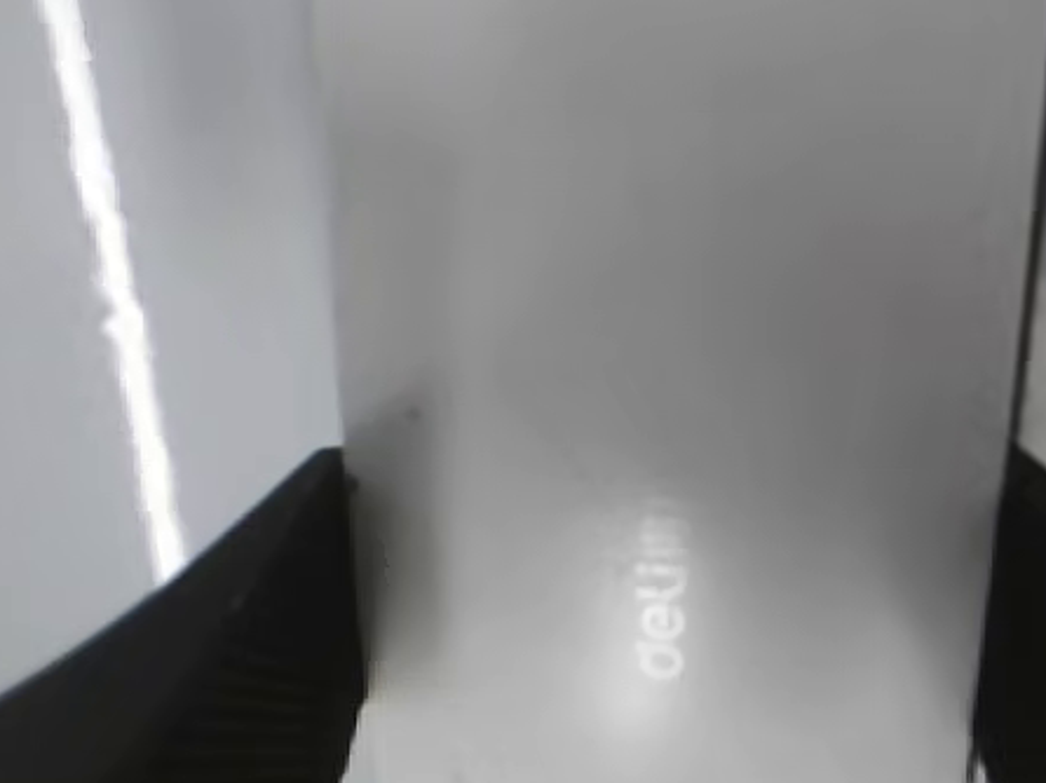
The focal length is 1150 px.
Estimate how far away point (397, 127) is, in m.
0.103
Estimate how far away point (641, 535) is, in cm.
11.1
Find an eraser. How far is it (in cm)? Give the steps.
Pixel: (669, 184)
Endpoints: (338, 323), (1019, 323)
Apparent span = 1019 - 338 = 681 px
True span: about 6.3 cm
Distance from the camera = focal length * true span / apparent span = 1150 * 6.3 / 681 = 10.6 cm
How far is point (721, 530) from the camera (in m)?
0.110
